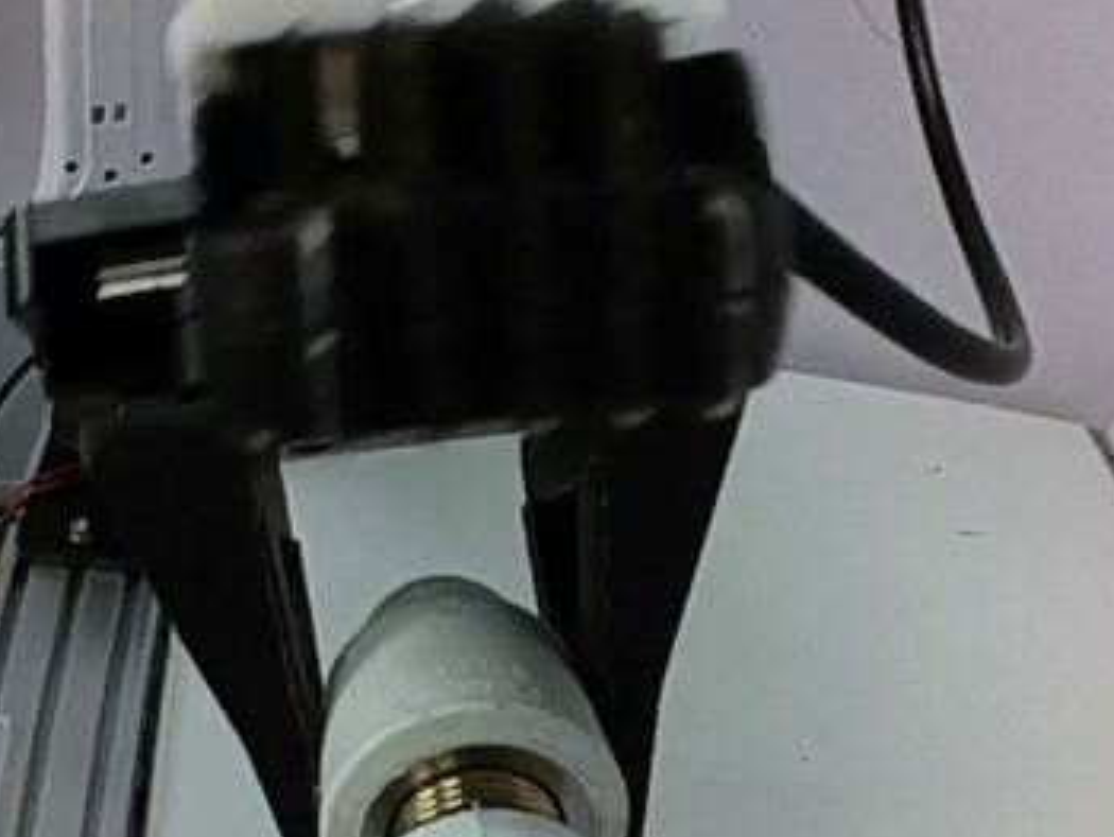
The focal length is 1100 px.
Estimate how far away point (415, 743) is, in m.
0.125
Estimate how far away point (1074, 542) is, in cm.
76.9
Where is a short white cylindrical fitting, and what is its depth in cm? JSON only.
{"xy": [450, 676], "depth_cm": 13.0}
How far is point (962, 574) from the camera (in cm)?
70.7
